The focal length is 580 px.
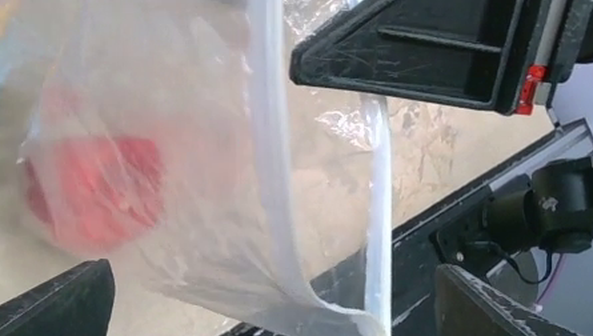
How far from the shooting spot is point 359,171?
23.3cm

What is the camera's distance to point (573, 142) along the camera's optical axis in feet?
2.686

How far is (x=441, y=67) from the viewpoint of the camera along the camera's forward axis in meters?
0.233

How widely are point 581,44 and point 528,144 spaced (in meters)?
0.549

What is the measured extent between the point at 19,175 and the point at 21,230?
3.9cm

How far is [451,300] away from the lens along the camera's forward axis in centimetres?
12.8

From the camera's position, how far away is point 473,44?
224 millimetres

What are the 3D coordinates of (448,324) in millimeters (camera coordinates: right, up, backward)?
(35, -36, -131)

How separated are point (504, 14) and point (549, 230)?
0.390m

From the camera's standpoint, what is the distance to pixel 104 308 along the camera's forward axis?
5.48 inches

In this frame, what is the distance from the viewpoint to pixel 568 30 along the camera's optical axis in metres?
0.218

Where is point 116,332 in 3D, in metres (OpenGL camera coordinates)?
(-0.131, -0.120, -0.417)

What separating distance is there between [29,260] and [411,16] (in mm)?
314

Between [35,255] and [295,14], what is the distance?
0.282m

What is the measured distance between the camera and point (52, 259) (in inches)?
16.00

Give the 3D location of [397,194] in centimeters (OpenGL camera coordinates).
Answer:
(10.7, -2.8, -60.8)

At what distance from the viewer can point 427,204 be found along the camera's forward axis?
24.65 inches

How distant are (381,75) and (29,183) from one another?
0.910 feet
